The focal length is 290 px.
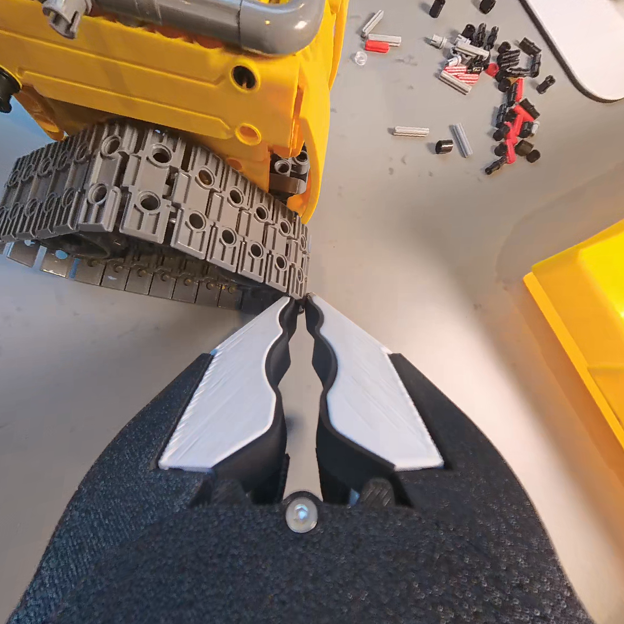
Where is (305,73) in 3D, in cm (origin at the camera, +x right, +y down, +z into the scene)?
(-0.2, -5.8, 7.5)

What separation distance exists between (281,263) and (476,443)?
0.295ft

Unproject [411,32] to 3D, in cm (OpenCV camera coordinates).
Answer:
(7.0, -19.6, 21.8)

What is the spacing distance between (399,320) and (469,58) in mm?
196

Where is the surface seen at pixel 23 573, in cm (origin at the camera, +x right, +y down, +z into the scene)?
(-13.2, 12.0, 12.4)

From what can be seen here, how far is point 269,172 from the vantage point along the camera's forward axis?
11.3 centimetres

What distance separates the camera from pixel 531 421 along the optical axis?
0.178 metres

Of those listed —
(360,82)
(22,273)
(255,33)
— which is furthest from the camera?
(360,82)

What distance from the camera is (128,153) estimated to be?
0.086 meters

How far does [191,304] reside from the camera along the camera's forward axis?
0.159 meters

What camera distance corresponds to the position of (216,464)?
61 mm

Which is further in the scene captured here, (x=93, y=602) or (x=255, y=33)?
(x=255, y=33)

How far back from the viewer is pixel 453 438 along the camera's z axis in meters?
0.069

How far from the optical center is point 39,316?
146 millimetres

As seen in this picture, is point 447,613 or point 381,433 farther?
point 381,433

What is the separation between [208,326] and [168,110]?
101 millimetres

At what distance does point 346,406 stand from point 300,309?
0.254 feet

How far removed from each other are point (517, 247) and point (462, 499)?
19.4 centimetres

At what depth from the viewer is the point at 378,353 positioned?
9.6 cm

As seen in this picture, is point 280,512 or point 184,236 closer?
point 280,512

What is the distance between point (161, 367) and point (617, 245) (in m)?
0.294

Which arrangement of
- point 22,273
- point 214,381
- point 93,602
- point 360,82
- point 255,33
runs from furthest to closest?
point 360,82 → point 22,273 → point 214,381 → point 255,33 → point 93,602

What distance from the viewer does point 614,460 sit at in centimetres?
18.2
